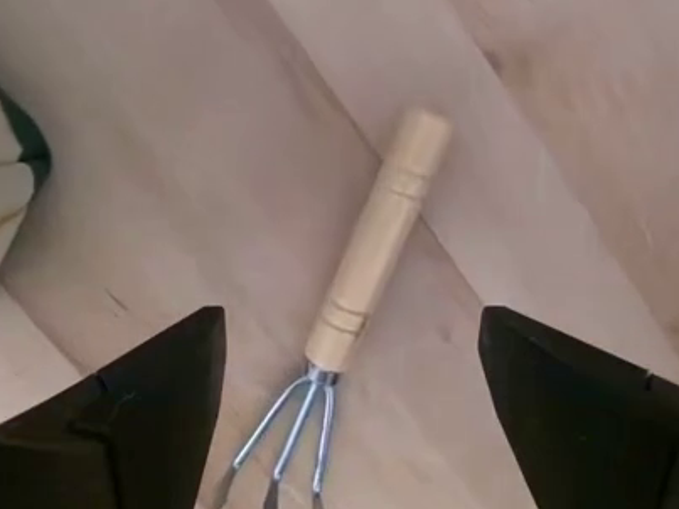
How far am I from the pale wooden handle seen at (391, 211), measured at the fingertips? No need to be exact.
3 in
